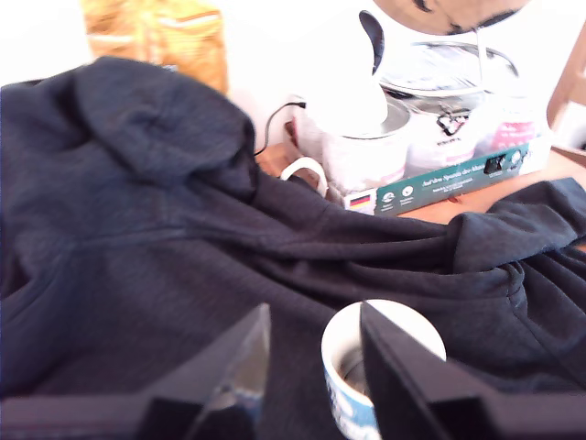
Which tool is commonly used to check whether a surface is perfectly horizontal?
A spirit level

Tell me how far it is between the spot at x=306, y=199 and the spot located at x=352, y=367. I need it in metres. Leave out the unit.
0.197

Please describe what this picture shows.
A robot gripper is positioned over a cup beside a large piece of dark fabric, with white containers, a green box strip bearing a German flag and a yellowish bag in the background.

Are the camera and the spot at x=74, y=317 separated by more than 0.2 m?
Yes

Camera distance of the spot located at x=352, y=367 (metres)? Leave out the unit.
0.340

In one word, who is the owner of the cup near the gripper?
Unknown

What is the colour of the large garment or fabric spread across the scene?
Dark navy or black

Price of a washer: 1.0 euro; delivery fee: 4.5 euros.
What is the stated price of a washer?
1.0 euro

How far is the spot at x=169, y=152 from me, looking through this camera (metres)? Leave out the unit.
0.409

